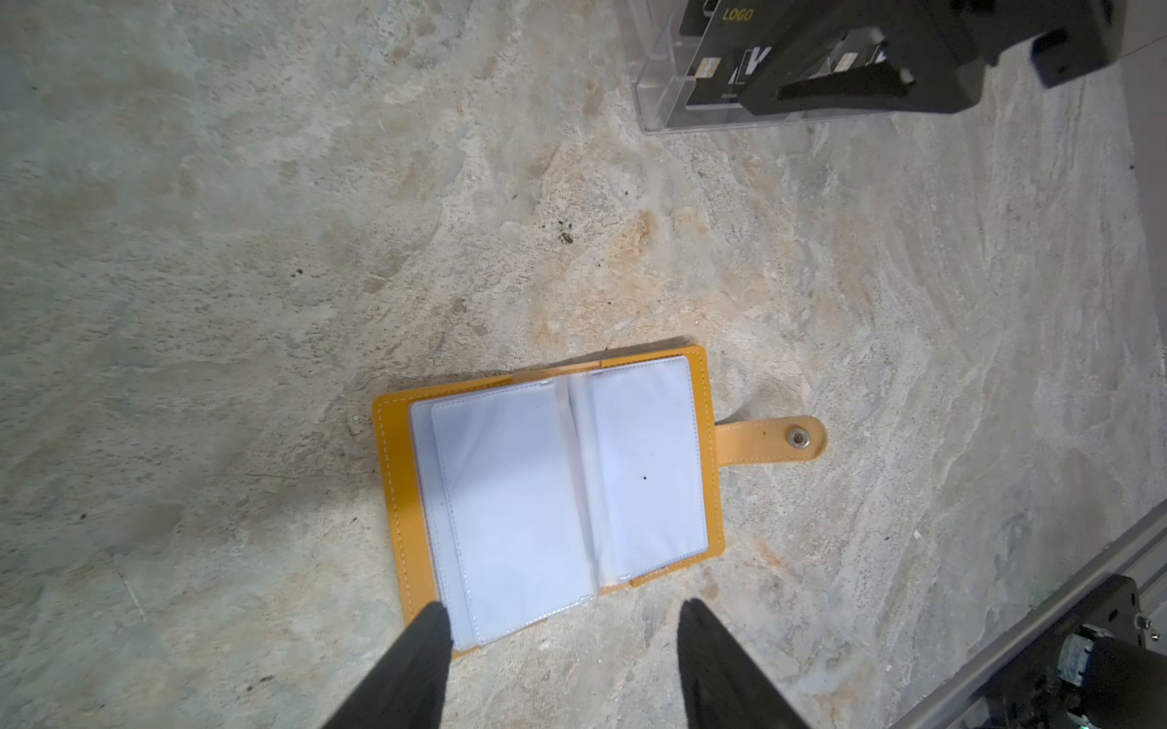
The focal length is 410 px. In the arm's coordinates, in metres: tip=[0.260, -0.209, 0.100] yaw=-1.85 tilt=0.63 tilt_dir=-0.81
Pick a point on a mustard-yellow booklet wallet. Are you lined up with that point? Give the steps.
Mustard-yellow booklet wallet: at (553, 492)
Spot straight below the gripper: (500, 524)
Error right in the image ≈ 0.023 m
Error up in the image ≈ 0.011 m
Image right, in the arm's axes = (cos(yaw), sin(yaw)) = (cos(-1.85), sin(-1.85)) = (-0.276, -0.961)
Image up, in the arm's axes = (-sin(yaw), cos(yaw)) = (0.961, -0.276)
Move = error right × image right + error up × image up = 0.023 × (-0.276, -0.961) + 0.011 × (0.961, -0.276) = (0.004, -0.025) m
New position = tip + move = (0.260, -0.209) + (0.004, -0.025) = (0.264, -0.234) m
Distance to move = √(0.004² + (-0.025)²) = 0.025 m
Lined up (within 0.02 m)? 0.025 ≥ 0.02, so no
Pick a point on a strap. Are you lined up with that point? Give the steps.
Strap: at (755, 441)
Spot straight below the gripper: (500, 524)
Error right in the image ≈ 0.130 m
Error up in the image ≈ 0.029 m
Image right, in the arm's axes = (cos(yaw), sin(yaw)) = (cos(-1.85), sin(-1.85)) = (-0.276, -0.961)
Image up, in the arm's axes = (-sin(yaw), cos(yaw)) = (0.961, -0.276)
Move = error right × image right + error up × image up = 0.130 × (-0.276, -0.961) + 0.029 × (0.961, -0.276) = (-0.008, -0.133) m
New position = tip + move = (0.260, -0.209) + (-0.008, -0.133) = (0.252, -0.342) m
Distance to move = √((-0.008)² + (-0.133)²) = 0.133 m
Lined up (within 0.02 m)? 0.133 ≥ 0.02, so no
